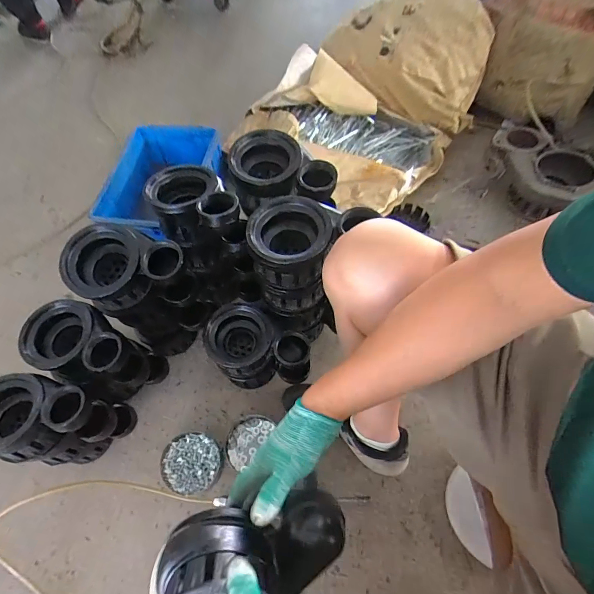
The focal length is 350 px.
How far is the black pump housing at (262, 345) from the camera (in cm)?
78.2
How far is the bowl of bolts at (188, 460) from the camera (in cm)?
78.7
